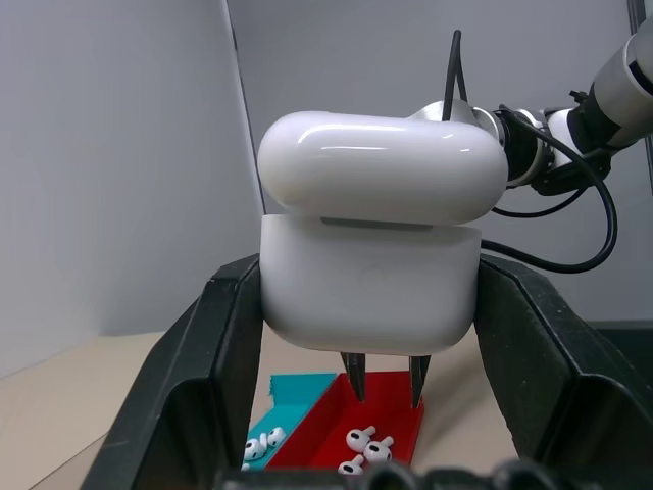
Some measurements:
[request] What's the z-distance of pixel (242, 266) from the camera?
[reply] 8.9 centimetres
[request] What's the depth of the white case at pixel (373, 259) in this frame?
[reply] 8.6 centimetres
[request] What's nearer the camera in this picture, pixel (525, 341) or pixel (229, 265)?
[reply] pixel (525, 341)
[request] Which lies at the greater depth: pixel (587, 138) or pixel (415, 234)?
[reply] pixel (587, 138)
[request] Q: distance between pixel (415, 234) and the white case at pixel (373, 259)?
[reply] 1.0 centimetres
